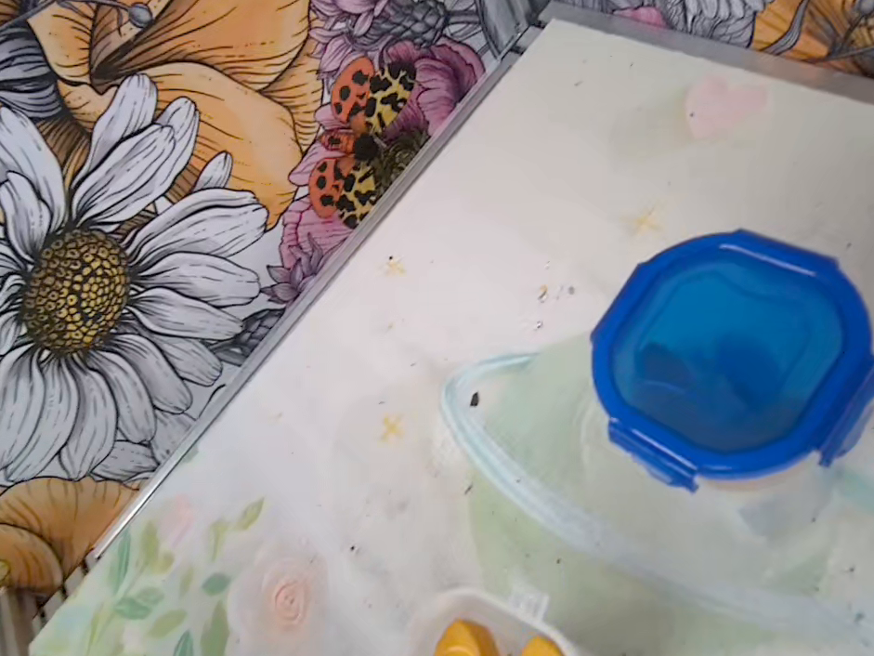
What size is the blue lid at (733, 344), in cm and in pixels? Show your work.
True span: about 8.2 cm
Edges: (713, 235), (758, 475)
Span in the image = sqrt((758 - 713)^2 + (475 - 235)^2) = 244 px
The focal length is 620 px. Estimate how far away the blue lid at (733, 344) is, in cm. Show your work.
Depth = focal length * true span / span in the image = 620 * 8.2 / 244 = 20.8 cm
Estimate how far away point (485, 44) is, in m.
0.58
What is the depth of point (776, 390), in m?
0.20
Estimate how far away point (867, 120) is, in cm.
36.8
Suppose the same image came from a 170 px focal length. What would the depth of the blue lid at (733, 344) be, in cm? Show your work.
Depth = focal length * true span / span in the image = 170 * 8.2 / 244 = 5.7 cm
